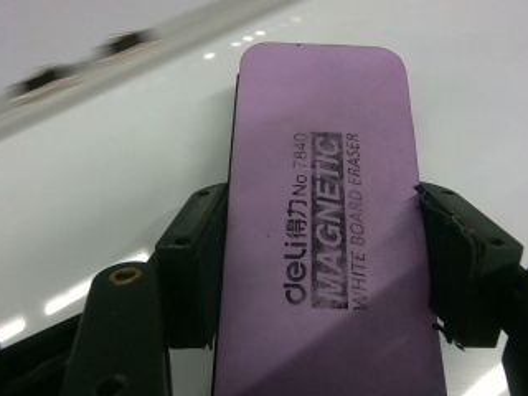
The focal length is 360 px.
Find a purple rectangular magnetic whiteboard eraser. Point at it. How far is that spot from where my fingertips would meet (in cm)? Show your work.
Where the fingertips would meet: at (317, 222), depth ≈ 11.4 cm
Purple rectangular magnetic whiteboard eraser: at (327, 334), depth ≈ 7.5 cm
Ahead = object depth - fingertip depth = 7.5 - 11.4 = -3.9 cm
Right of the fingertips ≈ -0.1 cm
Down from the fingertips ≈ 2.1 cm
Distance = sqrt(ahead^2 + right^2 + down^2) = sqrt((-3.9)^2 + (-0.1)^2 + 2.1^2) = 4.4 cm
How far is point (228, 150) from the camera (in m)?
0.13
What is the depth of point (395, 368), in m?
0.07
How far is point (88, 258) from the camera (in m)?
0.11
